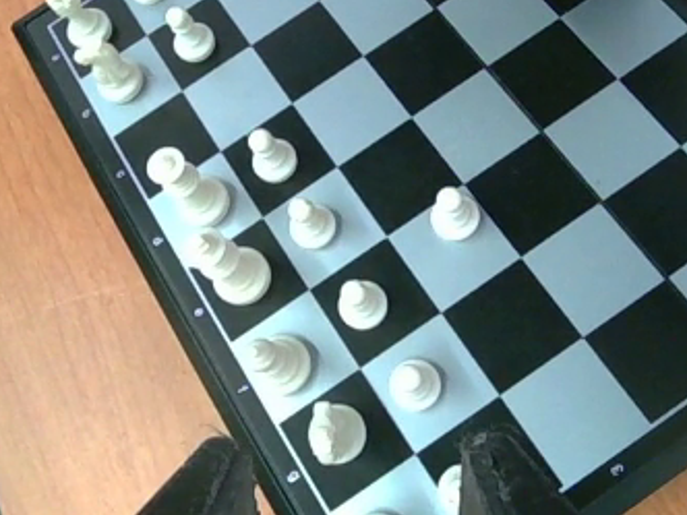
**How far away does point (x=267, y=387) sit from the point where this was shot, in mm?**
266 mm.

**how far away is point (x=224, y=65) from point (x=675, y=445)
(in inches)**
8.0 in.

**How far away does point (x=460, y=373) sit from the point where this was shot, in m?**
0.258 m.

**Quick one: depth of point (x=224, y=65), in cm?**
30.5 cm.

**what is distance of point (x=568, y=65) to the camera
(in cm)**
27.8 cm.

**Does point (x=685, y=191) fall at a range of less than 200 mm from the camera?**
No.

